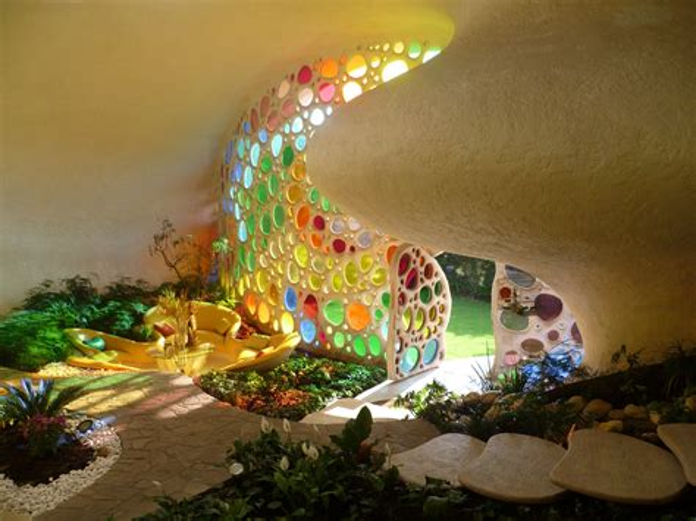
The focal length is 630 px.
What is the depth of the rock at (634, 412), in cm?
347.1
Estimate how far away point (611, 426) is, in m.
3.23
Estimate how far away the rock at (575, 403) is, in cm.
367.4
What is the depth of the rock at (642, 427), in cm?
327.9
